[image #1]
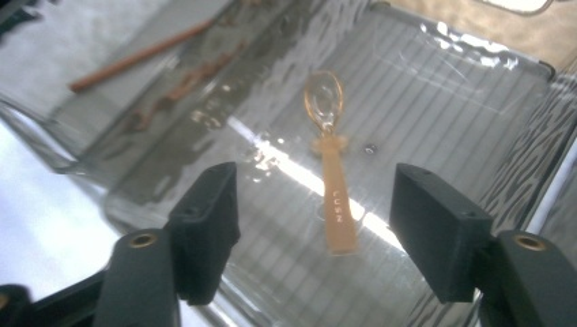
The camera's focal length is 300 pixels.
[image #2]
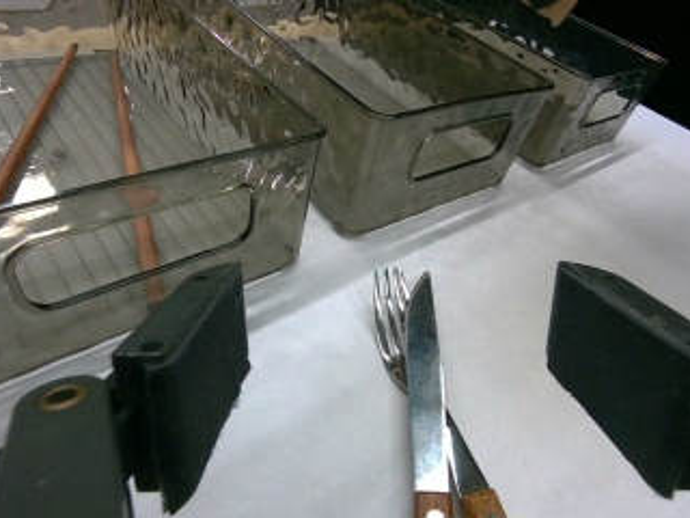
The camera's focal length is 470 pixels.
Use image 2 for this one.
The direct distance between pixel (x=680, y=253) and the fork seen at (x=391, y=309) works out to 24 cm.
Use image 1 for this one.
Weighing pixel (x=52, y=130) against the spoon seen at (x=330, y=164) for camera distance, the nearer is the spoon seen at (x=330, y=164).
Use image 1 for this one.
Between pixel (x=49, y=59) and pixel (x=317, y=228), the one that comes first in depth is pixel (x=317, y=228).
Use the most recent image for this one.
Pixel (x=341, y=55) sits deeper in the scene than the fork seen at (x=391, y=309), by 22 cm.
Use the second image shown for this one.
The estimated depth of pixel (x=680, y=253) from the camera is 32 cm.
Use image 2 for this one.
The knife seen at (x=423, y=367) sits 20 cm from the camera.
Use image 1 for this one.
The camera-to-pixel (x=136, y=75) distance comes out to 27 cm.
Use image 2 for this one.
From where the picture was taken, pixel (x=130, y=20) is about 32 cm away.
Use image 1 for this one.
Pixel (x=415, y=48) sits 24 cm from the camera.
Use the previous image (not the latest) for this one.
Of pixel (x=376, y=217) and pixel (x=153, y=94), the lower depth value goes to pixel (x=153, y=94).
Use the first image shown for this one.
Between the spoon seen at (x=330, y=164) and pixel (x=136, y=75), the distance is 20 cm.
